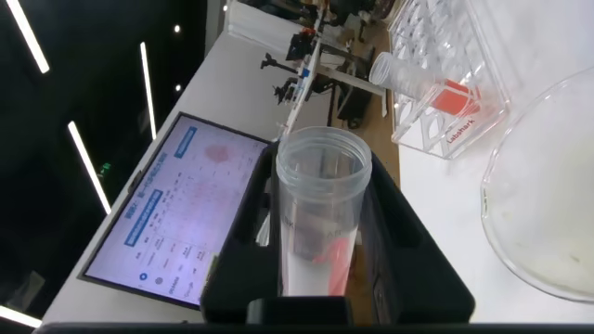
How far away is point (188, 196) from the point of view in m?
3.040

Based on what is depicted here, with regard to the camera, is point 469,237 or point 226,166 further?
point 226,166

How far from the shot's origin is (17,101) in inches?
142.36

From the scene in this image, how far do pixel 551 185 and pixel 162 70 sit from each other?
6.525m

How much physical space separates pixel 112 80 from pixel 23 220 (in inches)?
94.60

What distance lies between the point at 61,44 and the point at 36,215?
2419 mm

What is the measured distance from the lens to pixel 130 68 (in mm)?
5070

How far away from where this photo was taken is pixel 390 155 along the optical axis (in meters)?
2.190

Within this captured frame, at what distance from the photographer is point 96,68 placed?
4495 millimetres

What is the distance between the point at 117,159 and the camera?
544.5cm

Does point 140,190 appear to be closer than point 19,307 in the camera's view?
Yes

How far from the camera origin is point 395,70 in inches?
11.13

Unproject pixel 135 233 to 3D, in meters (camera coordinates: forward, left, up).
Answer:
(2.708, 1.427, -0.610)

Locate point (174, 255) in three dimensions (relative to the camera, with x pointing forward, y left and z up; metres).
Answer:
(2.701, 1.059, -0.809)

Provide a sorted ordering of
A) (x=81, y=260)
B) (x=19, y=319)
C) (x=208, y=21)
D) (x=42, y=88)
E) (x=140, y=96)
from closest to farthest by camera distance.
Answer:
(x=81, y=260), (x=42, y=88), (x=19, y=319), (x=140, y=96), (x=208, y=21)

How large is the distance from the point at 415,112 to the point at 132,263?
9.412 ft

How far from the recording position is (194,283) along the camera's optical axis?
2.612 metres
